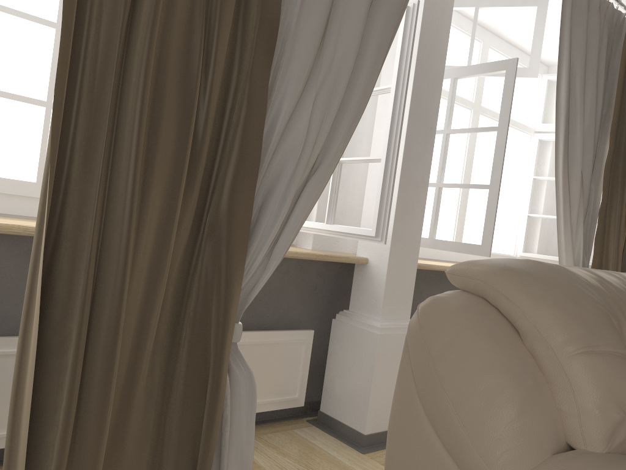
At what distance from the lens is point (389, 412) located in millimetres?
2392

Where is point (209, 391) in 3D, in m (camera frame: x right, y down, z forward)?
(-0.26, 0.39, 1.35)

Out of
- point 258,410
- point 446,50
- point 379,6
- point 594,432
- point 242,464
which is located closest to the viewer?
point 594,432

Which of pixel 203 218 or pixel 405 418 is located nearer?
pixel 405 418

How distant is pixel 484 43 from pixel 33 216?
9.27 feet

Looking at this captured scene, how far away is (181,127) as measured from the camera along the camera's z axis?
1.24 meters

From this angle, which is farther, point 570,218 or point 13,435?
point 570,218

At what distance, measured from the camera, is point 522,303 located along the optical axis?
3.97 ft

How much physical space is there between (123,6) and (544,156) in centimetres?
349

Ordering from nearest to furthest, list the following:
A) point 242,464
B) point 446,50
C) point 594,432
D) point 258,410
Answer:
point 594,432 < point 242,464 < point 258,410 < point 446,50

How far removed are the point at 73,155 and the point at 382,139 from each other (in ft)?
5.16

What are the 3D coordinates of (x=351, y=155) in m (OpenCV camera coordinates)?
(0.19, -0.39, 2.66)

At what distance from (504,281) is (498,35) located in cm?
277

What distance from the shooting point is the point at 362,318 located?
241 cm

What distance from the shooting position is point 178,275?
4.51 feet

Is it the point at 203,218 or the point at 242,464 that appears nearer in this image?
the point at 203,218

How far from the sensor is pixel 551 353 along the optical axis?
1146 millimetres

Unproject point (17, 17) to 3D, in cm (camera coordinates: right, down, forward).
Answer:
(-98, -72, 179)

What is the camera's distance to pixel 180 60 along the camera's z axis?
1229 mm

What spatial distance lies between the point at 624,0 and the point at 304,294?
7.44 ft

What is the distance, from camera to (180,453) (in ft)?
4.47

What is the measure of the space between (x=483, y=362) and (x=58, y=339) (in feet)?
2.94

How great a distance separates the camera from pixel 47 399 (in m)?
1.13
